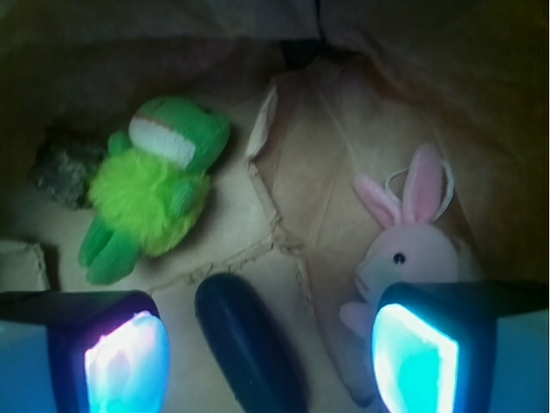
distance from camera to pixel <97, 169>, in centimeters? Around 11.0 centimeters.
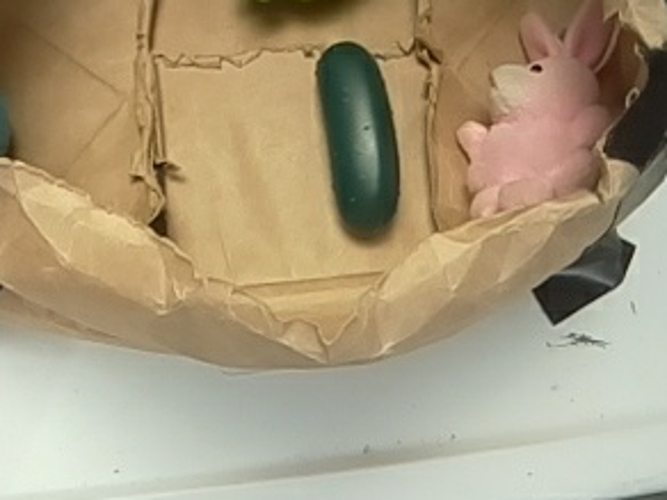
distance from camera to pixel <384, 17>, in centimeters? Around 32.4 centimeters.
